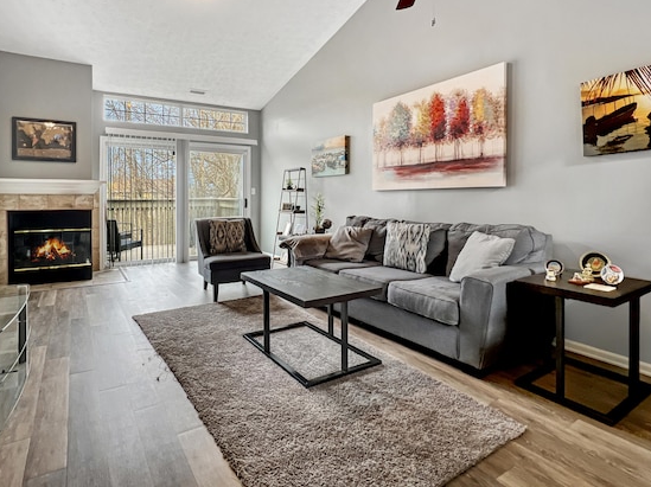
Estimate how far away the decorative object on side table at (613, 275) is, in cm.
217.2
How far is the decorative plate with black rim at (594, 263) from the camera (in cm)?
235.2
